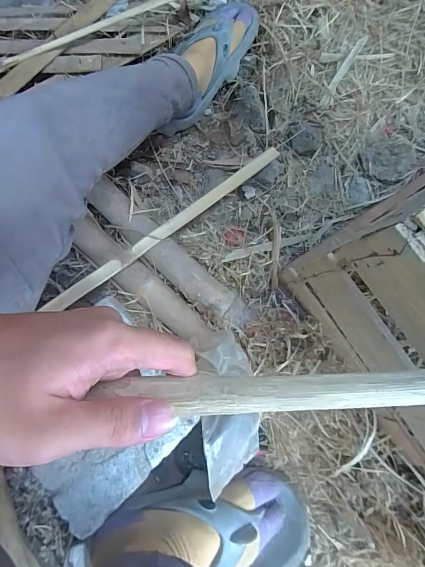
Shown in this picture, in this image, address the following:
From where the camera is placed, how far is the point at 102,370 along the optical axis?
0.178 metres

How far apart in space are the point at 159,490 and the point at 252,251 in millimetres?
356

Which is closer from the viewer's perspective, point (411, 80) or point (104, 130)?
point (104, 130)

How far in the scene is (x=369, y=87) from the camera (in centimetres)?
65.6

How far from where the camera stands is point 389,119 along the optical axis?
66.8cm

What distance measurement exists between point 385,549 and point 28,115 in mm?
628

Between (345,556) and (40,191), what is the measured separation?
0.600m

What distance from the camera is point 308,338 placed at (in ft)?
1.801

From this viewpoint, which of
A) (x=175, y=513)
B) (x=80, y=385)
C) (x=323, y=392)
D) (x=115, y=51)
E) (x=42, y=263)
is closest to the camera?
(x=80, y=385)

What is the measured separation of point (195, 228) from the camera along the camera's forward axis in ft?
2.064

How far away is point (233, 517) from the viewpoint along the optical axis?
0.504 metres

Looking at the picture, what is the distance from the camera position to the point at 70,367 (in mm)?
169

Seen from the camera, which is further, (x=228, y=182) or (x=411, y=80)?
(x=411, y=80)

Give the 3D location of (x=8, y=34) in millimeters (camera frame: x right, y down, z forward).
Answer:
(-378, -458, 520)

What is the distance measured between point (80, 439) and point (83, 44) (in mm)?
660

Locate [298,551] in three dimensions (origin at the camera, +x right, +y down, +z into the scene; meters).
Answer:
(0.097, 0.316, 0.547)

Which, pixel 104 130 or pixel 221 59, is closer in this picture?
pixel 104 130

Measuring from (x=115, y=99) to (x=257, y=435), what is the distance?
1.547 ft

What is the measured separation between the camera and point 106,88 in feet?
1.129

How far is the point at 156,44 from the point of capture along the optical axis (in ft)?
2.002

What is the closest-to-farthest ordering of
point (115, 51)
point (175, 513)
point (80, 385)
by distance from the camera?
point (80, 385) < point (175, 513) < point (115, 51)

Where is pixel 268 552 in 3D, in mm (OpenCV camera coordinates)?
(61, 320, 547)

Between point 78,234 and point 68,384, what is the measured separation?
1.355 feet
